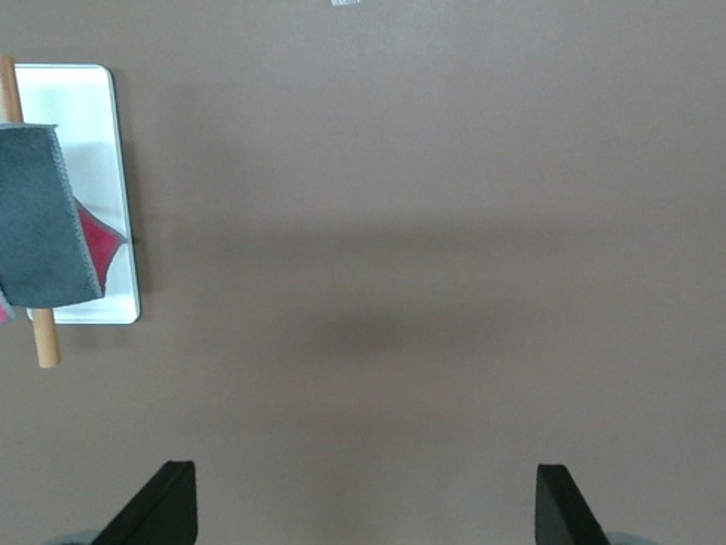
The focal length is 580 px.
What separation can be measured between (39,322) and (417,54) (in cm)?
37.7

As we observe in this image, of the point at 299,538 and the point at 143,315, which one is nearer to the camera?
the point at 143,315

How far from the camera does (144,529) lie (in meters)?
0.125

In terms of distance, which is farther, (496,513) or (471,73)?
(496,513)

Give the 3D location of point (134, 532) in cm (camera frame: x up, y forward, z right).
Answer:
(-5.2, 12.1, -4.6)

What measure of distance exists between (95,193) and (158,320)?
0.131m

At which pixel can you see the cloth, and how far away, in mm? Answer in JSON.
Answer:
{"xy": [15, 213], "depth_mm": 420}

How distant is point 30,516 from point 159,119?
0.452m

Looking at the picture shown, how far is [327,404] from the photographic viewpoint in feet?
1.927

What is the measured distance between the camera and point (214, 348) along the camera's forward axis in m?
0.577

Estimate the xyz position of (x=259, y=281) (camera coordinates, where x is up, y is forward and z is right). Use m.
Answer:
(-0.008, 0.555, -0.098)

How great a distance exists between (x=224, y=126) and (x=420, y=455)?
37.5 cm

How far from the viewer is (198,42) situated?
0.497 meters

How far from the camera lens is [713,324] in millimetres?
537

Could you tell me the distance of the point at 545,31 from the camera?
0.474m

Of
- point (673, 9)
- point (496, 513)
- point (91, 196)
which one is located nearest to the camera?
point (673, 9)

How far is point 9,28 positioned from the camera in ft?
1.657

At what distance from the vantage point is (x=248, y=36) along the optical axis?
1.617 feet
